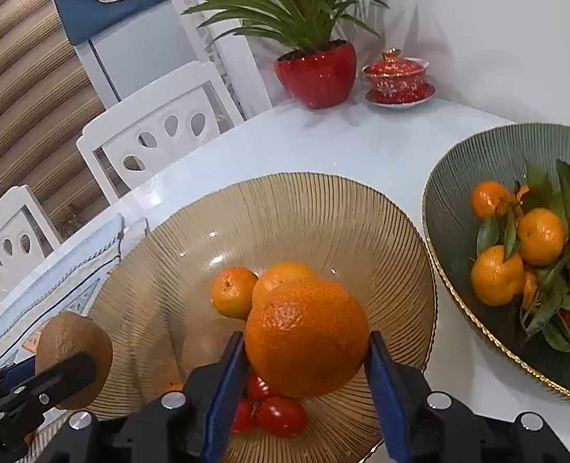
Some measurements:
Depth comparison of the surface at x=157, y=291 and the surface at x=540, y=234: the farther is the surface at x=157, y=291.
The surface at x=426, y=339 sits 14 cm from the camera.
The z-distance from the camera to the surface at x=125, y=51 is 90 cm.
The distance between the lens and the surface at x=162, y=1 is 85 cm.
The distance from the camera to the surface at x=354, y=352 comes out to 10 cm.
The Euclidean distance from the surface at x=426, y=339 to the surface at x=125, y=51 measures 120 cm.
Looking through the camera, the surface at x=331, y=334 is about 10 cm away.
